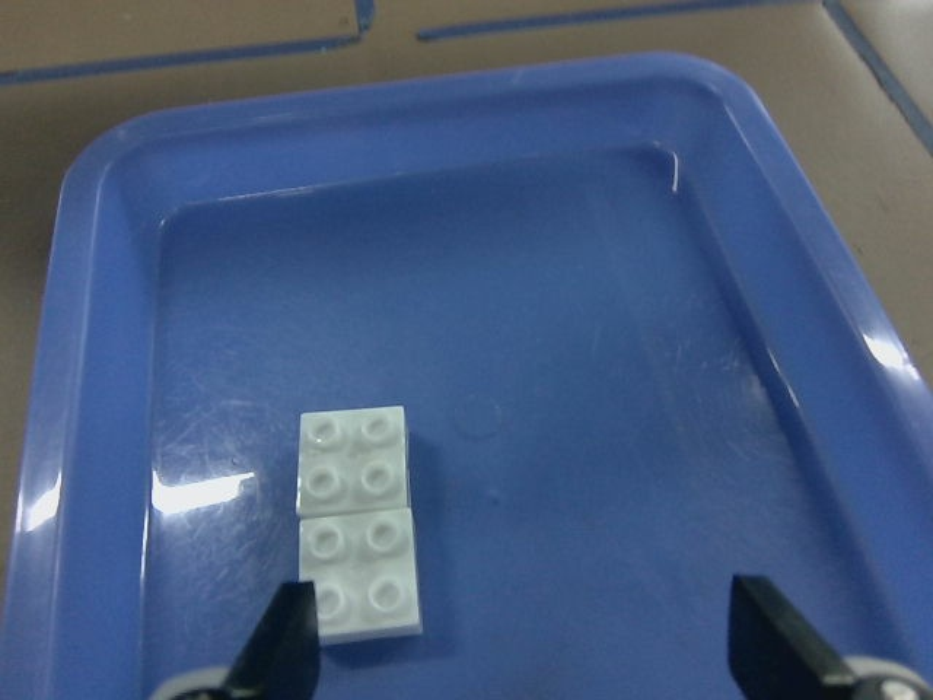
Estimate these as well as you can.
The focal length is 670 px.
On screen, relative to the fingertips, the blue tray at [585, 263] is higher.
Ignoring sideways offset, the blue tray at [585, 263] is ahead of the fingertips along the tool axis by 11.1 cm.
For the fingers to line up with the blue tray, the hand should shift 3.3 cm to the right.
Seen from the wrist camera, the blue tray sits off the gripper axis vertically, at 8.3 cm up.
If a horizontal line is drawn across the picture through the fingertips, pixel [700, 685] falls below it.
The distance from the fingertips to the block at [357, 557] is 5.1 cm.
